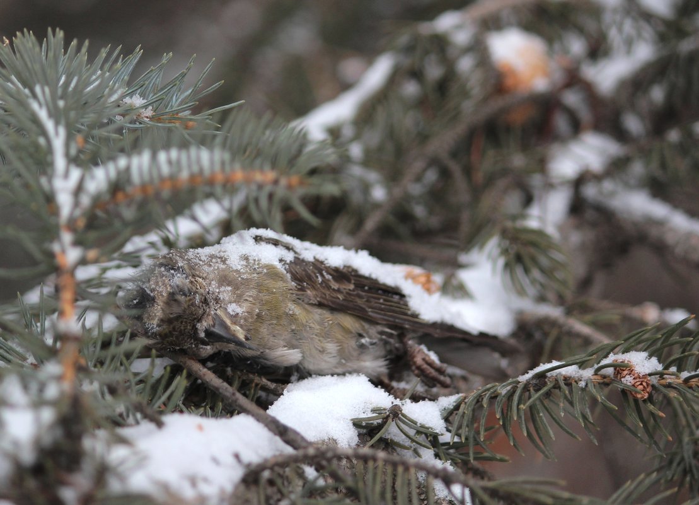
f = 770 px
the small bird at [286, 307] observed depth: 0.253 m
d(the small bird at [286, 307], the evergreen branch at [437, 152]): 0.129 m
the evergreen branch at [437, 152]_width: 0.009 m
the small bird at [286, 307] width estimate: 0.042 m
less depth (the bare twig at [239, 401] vs the evergreen branch at [437, 152]): The bare twig
